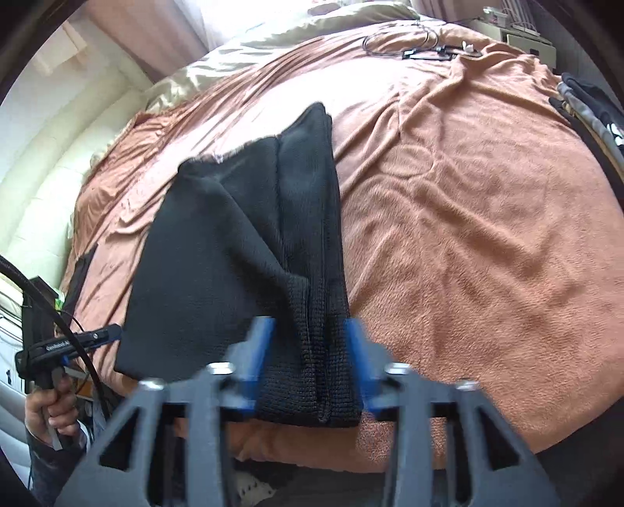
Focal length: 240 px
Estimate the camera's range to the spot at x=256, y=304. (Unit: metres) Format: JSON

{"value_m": 0.196}

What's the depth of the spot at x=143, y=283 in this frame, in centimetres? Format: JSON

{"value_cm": 28.0}

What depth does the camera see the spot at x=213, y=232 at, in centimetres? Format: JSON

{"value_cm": 25.7}

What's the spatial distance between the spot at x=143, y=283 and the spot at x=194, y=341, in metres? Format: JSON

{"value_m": 0.143}

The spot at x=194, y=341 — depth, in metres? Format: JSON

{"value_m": 0.208}

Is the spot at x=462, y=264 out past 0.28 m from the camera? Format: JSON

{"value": false}

